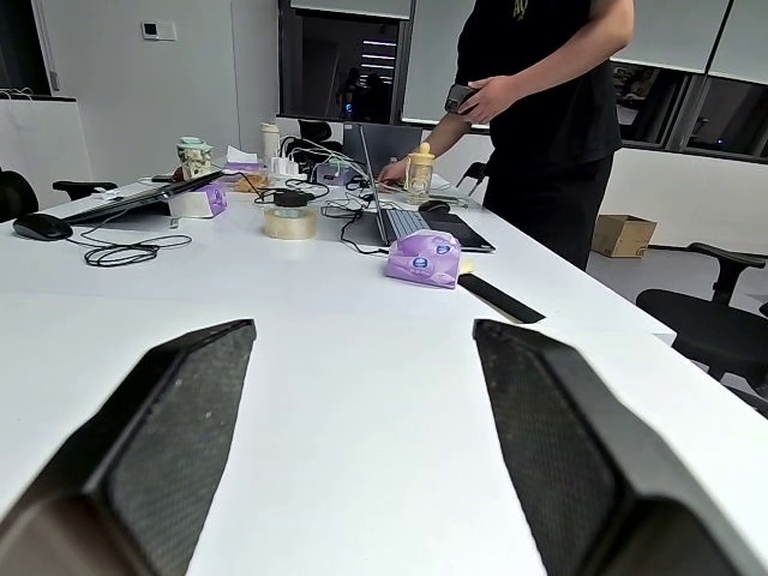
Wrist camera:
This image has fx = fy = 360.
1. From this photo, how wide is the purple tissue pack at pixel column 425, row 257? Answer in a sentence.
The real width of the purple tissue pack at pixel column 425, row 257 is roughly 11.4 cm.
